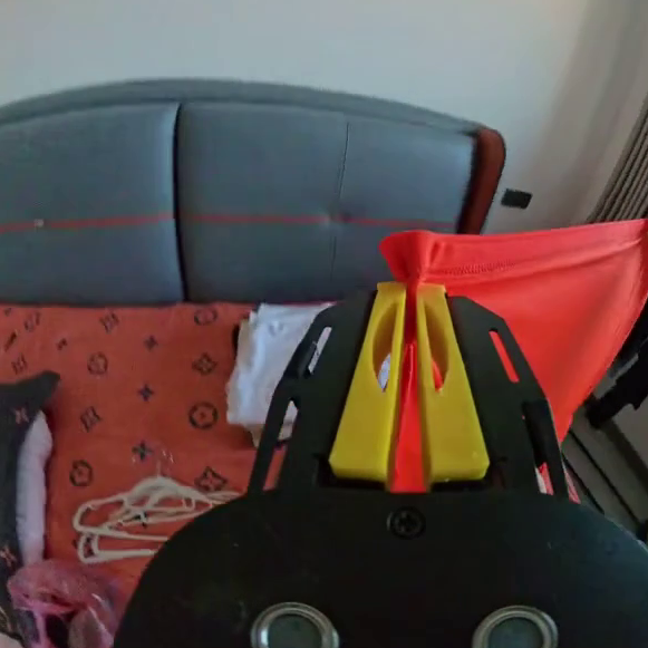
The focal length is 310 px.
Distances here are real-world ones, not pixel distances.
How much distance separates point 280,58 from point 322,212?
418mm

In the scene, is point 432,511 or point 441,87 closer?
point 432,511

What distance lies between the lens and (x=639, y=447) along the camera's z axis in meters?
1.00

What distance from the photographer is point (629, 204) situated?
2.597ft

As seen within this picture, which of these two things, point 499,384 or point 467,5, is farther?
point 467,5

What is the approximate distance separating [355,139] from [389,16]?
0.37 m

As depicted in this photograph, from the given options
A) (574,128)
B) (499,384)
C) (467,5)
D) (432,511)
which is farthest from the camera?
(574,128)

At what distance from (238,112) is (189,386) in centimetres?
62.5

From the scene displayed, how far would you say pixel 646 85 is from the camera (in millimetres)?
545

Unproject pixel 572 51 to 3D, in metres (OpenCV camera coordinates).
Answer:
(0.793, -0.916, 0.559)

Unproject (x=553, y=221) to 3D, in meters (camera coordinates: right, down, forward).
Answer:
(1.014, -0.446, 1.094)

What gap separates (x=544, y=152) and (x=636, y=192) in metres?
0.45

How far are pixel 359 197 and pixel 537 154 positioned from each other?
758mm

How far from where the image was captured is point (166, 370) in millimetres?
716

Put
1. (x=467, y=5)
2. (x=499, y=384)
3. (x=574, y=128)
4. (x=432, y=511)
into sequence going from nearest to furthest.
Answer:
(x=432, y=511) → (x=499, y=384) → (x=467, y=5) → (x=574, y=128)

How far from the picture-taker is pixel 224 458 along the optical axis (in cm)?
59.7

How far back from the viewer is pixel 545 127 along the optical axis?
0.79m

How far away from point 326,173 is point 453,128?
0.40 metres

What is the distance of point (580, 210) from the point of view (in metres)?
1.03

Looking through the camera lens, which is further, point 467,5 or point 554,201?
point 554,201

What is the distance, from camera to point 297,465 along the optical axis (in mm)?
69

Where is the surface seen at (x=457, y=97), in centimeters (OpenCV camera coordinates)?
(37.2, -67.5, 71.7)

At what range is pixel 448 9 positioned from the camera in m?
0.53
